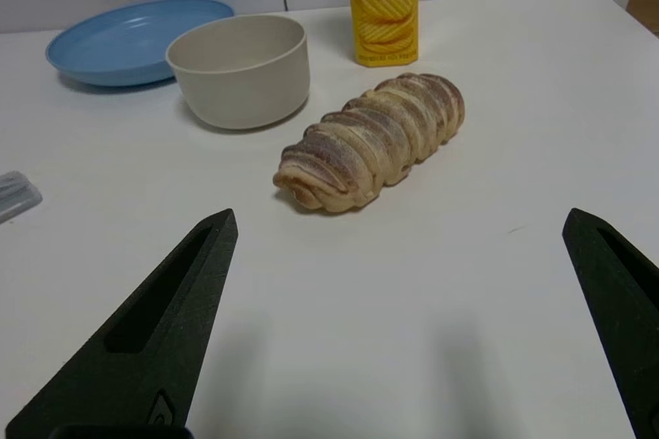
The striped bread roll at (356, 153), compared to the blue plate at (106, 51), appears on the right side in the image.
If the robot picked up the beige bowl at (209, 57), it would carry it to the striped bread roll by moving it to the right in the frame.
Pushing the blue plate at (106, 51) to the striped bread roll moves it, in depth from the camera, closer
